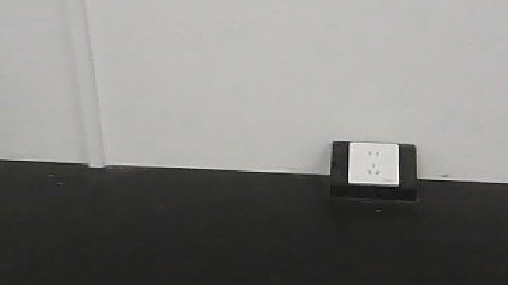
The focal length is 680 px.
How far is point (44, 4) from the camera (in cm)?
116.1
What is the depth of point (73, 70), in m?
1.190
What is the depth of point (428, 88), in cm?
115.0
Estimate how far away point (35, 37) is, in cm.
118.4
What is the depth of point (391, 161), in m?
1.157
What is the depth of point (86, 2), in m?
1.141
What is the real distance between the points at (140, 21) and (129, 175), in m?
0.285
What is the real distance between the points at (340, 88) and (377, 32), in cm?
11.2
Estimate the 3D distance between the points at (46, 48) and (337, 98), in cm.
51.6
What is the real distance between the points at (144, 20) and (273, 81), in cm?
23.9
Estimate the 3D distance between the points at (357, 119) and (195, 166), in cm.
30.9
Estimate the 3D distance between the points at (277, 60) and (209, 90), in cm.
13.1
